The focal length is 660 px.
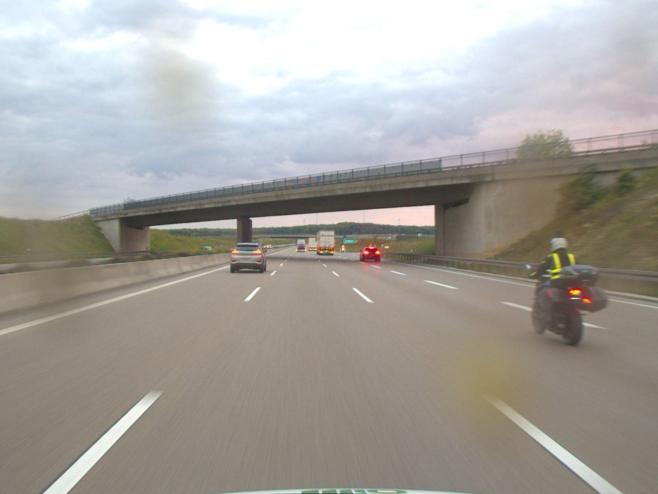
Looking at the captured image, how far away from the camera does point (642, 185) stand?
39.6m

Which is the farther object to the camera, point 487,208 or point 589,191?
point 487,208

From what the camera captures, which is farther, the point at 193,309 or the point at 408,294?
the point at 408,294

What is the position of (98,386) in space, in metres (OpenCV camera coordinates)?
(-2.42, 1.40, 6.94)

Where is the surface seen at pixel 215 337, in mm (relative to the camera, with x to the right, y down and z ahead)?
(-1849, 1402, 10819)

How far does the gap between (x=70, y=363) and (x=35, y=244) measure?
7596cm

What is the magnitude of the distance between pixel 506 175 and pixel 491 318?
125 feet

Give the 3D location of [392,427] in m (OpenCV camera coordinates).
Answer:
(0.53, 1.44, 5.60)

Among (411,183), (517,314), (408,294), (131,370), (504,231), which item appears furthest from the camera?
(411,183)

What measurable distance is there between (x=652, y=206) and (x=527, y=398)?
31.0 meters

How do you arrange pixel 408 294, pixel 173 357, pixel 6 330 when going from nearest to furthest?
pixel 173 357, pixel 6 330, pixel 408 294

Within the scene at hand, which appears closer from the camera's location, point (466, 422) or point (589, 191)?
point (466, 422)

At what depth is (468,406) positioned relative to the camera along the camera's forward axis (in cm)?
633

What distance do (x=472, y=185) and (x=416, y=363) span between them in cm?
4864

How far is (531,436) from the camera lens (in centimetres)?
540

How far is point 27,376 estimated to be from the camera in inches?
289

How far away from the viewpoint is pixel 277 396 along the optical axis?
6643 millimetres

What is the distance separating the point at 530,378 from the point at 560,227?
3739cm

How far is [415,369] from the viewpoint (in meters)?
8.10

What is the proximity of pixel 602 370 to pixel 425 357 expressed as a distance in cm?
222

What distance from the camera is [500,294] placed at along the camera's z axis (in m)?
21.1

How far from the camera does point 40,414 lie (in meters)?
5.80

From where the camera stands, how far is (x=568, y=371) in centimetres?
809
